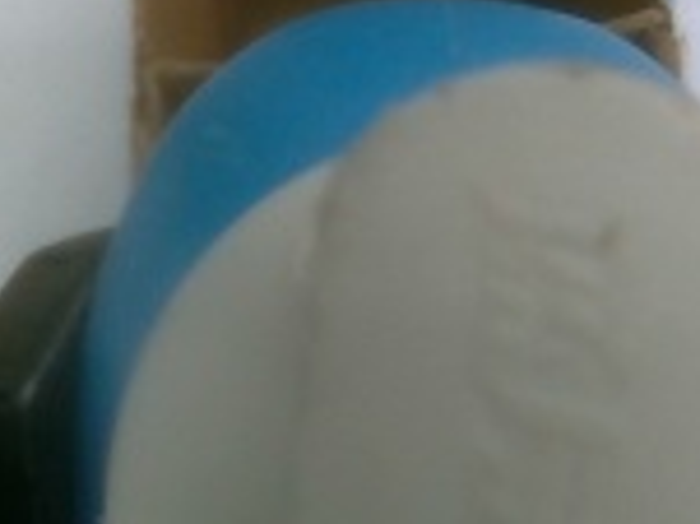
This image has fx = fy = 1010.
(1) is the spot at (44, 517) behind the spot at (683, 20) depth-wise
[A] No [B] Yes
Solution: [A] No
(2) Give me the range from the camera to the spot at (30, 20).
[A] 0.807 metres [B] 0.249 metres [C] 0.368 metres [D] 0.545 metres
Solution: [C] 0.368 metres
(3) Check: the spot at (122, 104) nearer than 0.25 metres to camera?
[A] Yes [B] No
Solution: [B] No
